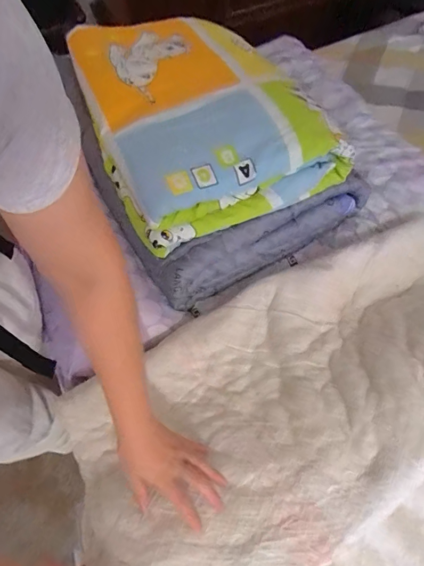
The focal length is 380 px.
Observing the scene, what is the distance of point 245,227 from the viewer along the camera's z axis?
708 mm

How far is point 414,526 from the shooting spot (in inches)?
21.30

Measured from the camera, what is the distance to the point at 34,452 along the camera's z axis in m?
1.014

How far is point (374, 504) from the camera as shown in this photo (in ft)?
1.693

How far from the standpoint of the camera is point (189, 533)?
0.499 m

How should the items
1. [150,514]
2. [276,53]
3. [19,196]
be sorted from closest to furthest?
[19,196]
[150,514]
[276,53]

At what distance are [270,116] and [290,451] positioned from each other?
1.820 feet

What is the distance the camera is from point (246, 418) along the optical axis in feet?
2.050

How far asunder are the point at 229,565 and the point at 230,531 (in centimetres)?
3.6

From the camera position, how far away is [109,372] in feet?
1.482

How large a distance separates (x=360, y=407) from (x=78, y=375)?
0.507 metres

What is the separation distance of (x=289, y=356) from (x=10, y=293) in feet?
1.601

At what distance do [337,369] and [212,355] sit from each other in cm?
22.2

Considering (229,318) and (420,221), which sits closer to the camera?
(229,318)

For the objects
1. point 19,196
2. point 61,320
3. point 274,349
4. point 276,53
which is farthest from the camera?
point 276,53

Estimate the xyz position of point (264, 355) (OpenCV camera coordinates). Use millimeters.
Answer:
(97, 133, 704)

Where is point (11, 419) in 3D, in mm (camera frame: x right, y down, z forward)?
(-399, 271, 757)

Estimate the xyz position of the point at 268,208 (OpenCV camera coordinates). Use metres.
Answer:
(0.102, -0.133, 0.681)

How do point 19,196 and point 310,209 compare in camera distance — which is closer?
point 19,196

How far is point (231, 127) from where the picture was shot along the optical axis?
2.236 ft

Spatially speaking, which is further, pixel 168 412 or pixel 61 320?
pixel 61 320

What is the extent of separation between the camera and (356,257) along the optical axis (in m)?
0.784

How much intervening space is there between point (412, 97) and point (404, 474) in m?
1.137
